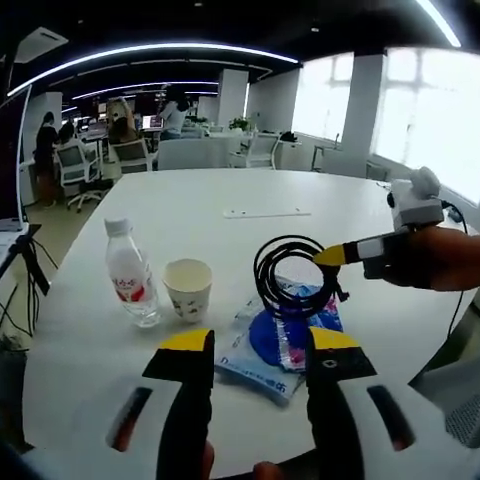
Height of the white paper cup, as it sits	7.8cm
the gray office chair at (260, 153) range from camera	261.2cm
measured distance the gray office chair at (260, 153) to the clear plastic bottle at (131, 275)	266.9cm
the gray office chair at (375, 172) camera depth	230.0cm
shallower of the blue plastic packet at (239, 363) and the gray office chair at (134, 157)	the blue plastic packet
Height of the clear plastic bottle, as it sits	16.5cm
